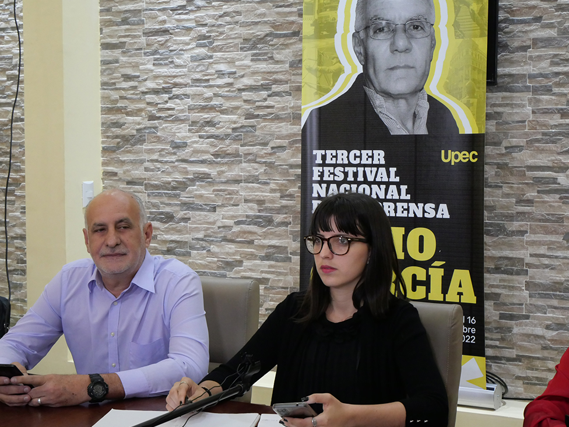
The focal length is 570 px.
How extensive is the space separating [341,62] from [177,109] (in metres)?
1.27

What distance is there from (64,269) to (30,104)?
194cm

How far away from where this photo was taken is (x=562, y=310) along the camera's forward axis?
3.00m

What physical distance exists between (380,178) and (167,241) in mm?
1580

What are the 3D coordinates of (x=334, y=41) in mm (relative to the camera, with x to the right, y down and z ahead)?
(260, -888, 2945)

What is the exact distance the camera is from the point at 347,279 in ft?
5.30

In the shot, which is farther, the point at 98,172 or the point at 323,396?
the point at 98,172

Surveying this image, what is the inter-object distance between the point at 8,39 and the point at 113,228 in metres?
2.87

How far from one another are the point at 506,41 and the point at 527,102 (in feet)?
1.13

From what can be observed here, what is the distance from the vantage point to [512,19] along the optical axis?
303 centimetres

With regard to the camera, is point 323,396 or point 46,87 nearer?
point 323,396

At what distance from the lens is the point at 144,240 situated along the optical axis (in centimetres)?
197

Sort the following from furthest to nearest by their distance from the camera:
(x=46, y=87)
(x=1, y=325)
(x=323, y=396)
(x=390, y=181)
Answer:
(x=46, y=87)
(x=390, y=181)
(x=1, y=325)
(x=323, y=396)

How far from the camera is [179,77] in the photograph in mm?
3705

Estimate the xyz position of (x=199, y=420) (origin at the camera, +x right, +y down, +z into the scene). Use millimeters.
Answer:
(-192, 470, 1292)

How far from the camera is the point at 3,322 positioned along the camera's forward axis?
2471 millimetres

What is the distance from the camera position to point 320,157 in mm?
3007

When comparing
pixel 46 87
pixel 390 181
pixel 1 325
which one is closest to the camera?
pixel 1 325

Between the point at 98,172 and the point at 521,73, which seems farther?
the point at 98,172

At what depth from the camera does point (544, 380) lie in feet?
10.0

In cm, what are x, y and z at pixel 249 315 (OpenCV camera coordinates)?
(-11, 33, 186)

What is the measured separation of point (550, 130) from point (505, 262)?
737mm

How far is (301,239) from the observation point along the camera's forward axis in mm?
3186
